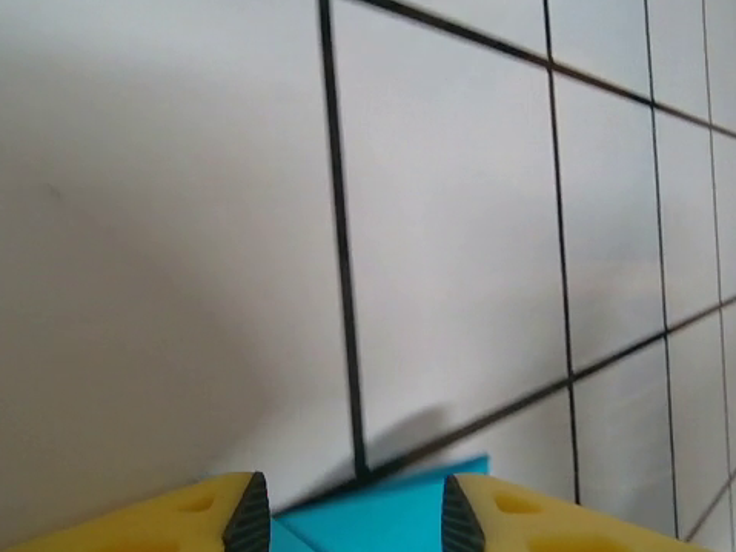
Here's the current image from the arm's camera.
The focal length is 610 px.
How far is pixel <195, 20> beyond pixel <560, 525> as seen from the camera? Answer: around 2.4 centimeters
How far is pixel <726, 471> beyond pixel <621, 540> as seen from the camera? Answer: around 27.7 centimeters
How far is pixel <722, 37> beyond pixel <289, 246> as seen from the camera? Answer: around 26.2 centimeters
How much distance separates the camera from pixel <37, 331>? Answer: around 7.8 centimeters
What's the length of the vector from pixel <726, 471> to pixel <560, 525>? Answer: around 33.6 centimeters
